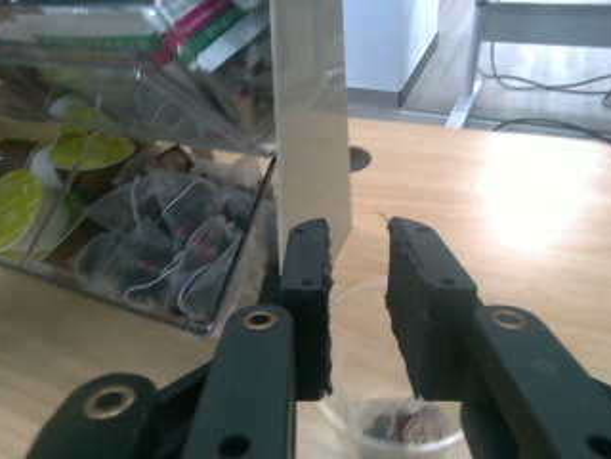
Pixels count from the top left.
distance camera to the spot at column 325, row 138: 10 inches
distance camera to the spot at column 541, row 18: 57 inches
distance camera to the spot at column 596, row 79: 71 inches
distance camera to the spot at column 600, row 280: 11 inches
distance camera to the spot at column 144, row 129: 9 inches
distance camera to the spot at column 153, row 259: 10 inches
